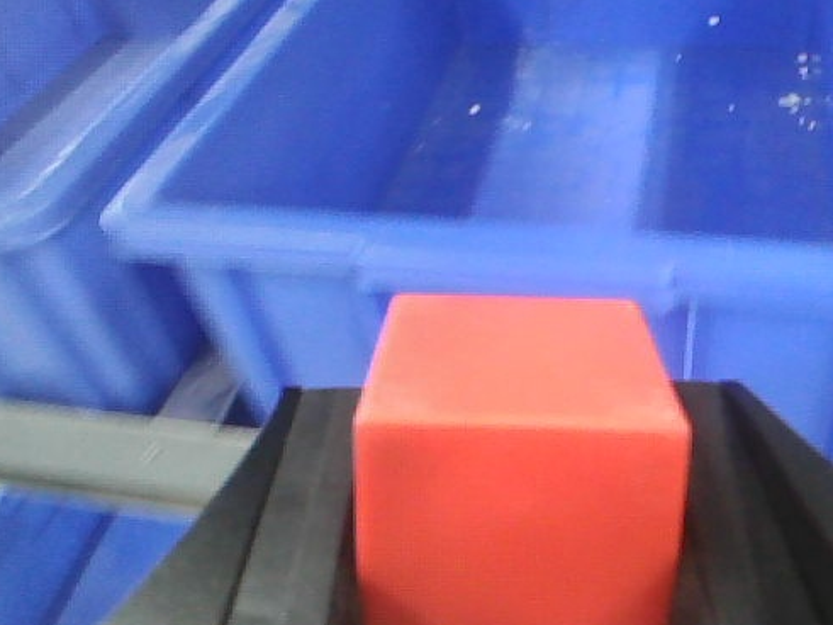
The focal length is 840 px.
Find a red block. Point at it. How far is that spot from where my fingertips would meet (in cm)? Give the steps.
Where the fingertips would meet: pixel (512, 424), depth: about 12.0 cm
Red block: pixel (521, 428), depth: about 7.5 cm
Ahead = object depth - fingertip depth = 7.5 - 12.0 = -4.5 cm
Right of the fingertips: about 0.1 cm
Down from the fingertips: about -1.1 cm
Straight-line distance = sqrt(ahead^2 + right^2 + down^2) = sqrt((-4.5)^2 + 0.1^2 + (-1.1)^2) = 4.6 cm
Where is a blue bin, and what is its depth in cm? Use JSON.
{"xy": [570, 72], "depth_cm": 73.4}
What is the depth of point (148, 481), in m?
0.451
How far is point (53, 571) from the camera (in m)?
0.785
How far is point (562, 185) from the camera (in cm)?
61.5
